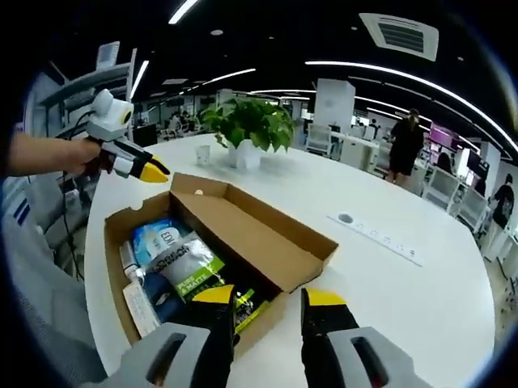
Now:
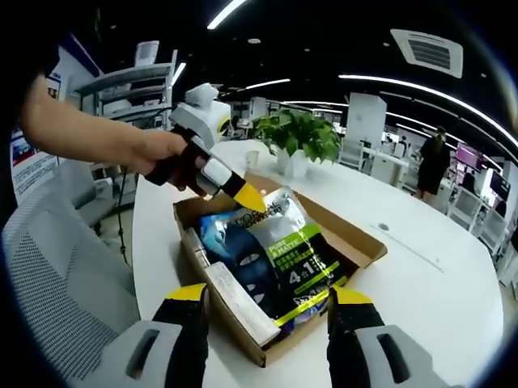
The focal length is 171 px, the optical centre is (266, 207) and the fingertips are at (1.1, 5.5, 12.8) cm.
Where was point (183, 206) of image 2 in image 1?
[114, 220]
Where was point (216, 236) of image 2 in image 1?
[146, 248]
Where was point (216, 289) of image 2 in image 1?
[130, 311]
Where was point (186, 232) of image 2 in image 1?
[119, 247]
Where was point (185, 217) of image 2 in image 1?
[120, 231]
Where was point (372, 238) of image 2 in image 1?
[323, 237]
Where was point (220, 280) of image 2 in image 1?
[134, 302]
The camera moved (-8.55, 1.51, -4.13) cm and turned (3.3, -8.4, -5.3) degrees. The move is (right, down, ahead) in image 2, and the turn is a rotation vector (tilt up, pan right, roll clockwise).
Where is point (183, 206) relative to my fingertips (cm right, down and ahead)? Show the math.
Match in image 1: (114, 220)
Lens distortion: too large to triangulate
Depth by eye ≈ 30.3 cm
Right of the camera ≈ -16.0 cm
Down from the camera ≈ -0.1 cm
From the fingertips = (right, down, depth) - fingertips = (-16.0, -0.1, 30.3) - (1.1, 5.5, 12.8) = (-17.1, -5.6, 17.5) cm
Between the fingers? no
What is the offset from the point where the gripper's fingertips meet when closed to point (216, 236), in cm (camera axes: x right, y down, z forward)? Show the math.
Match in image 1: (146, 248)
Lens distortion: too large to triangulate
Depth by eye ≈ 30.7 cm
Right of the camera ≈ -9.3 cm
Down from the camera ≈ 5.5 cm
From the fingertips = (right, down, depth) - fingertips = (-9.3, 5.5, 30.7) - (1.1, 5.5, 12.8) = (-10.4, 0.0, 17.9) cm
Between the fingers? no
